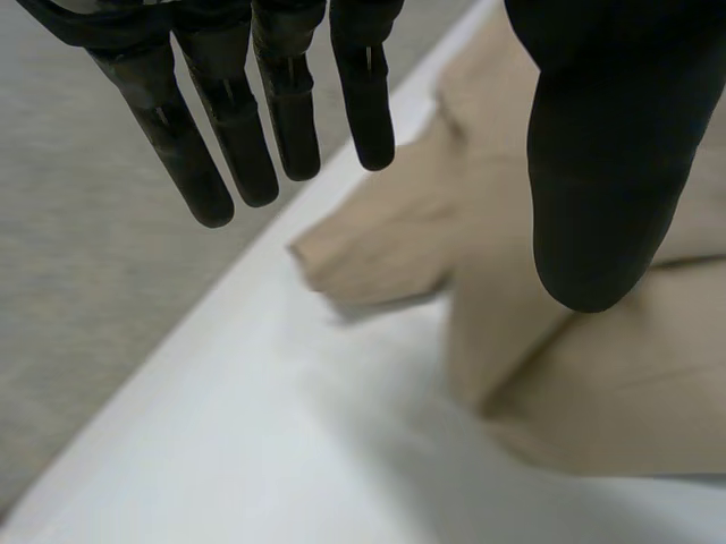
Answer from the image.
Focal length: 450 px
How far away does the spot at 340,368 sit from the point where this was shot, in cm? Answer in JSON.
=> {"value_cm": 30.2}
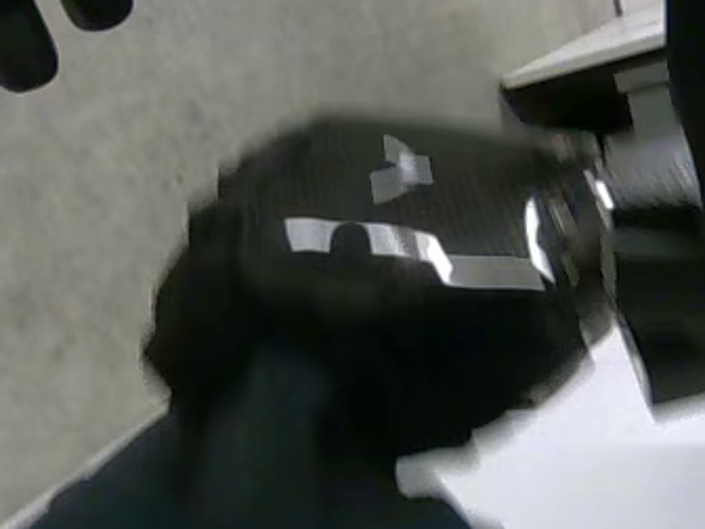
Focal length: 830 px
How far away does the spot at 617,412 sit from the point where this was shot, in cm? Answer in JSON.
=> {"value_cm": 54.5}
